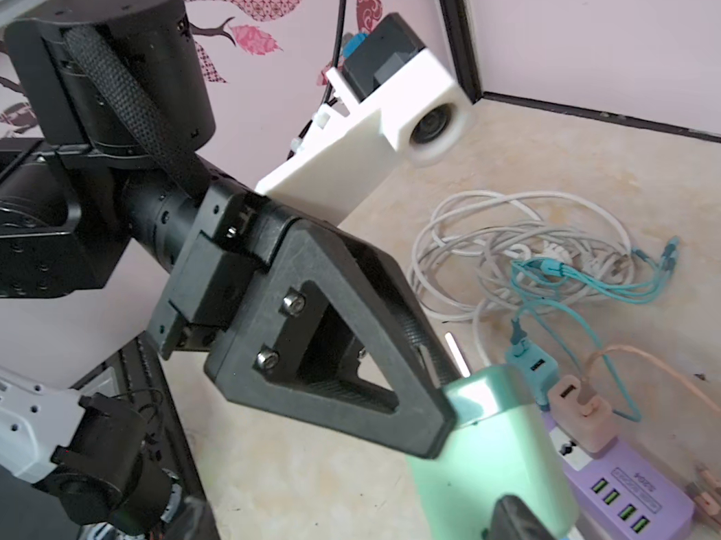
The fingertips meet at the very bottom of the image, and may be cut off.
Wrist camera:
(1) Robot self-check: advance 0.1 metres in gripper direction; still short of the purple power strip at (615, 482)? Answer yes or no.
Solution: Yes
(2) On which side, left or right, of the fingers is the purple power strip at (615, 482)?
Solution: right
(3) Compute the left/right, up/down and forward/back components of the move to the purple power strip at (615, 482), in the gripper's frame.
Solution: 0.193 metres right / 0.196 metres down / 0.166 metres forward
